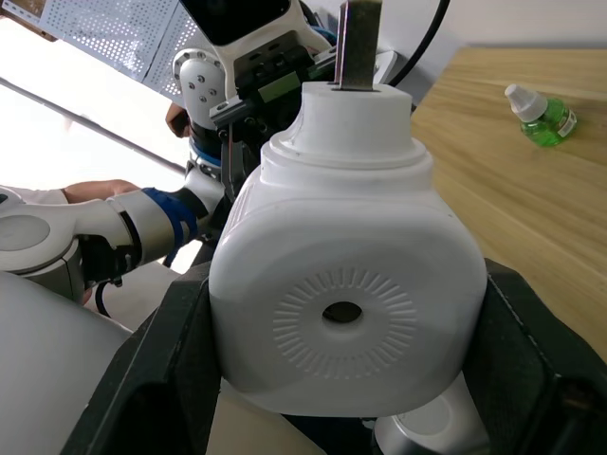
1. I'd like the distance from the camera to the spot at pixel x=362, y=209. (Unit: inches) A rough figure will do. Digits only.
3
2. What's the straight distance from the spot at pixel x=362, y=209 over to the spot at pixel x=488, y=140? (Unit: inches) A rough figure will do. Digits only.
20
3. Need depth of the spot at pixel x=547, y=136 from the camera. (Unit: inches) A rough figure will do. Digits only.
15
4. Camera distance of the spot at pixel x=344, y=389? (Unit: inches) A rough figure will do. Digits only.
3
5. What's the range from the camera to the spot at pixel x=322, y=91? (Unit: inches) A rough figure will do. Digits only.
3
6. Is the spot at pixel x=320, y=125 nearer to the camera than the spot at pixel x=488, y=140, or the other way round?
spot at pixel x=320, y=125
